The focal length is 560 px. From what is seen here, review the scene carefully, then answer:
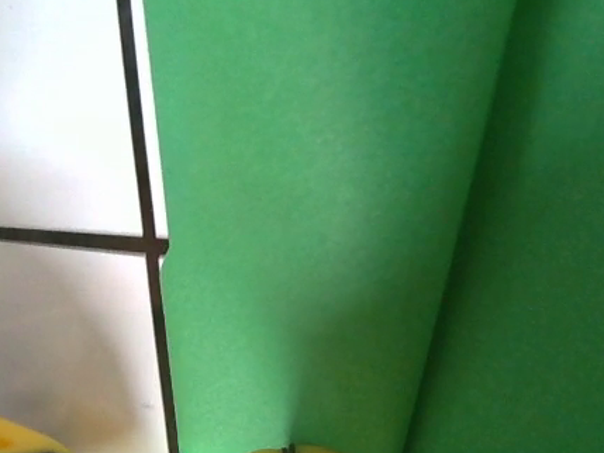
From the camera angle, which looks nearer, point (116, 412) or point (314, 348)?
point (314, 348)

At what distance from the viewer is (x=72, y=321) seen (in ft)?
0.420

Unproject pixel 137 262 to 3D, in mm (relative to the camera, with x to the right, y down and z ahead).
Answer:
(-33, 7, 110)

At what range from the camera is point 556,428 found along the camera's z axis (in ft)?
0.217

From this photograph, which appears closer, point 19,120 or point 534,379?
point 534,379

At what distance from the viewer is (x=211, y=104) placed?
3.46 inches

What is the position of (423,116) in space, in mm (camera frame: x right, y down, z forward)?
(14, -13, 68)

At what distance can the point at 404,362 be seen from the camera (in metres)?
0.076

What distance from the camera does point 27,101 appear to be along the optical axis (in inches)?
4.89

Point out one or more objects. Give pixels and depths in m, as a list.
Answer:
- paper [392, 184]: 0.071 m

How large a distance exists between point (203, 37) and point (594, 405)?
2.89 inches

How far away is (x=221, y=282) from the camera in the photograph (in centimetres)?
9.3

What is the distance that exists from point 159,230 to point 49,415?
76mm

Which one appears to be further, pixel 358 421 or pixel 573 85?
pixel 358 421

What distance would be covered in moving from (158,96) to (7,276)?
0.080m

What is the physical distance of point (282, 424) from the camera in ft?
0.295

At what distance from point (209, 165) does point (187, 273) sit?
0.021 m

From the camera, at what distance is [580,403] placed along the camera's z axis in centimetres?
6.4
